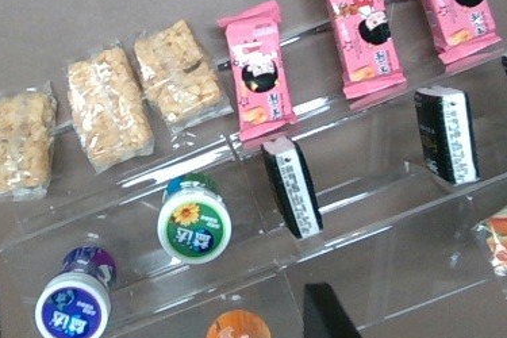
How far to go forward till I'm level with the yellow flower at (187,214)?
Approx. 8.9 inches.
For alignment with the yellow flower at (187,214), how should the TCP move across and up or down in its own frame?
0.3 inches to the right / 2.1 inches down.
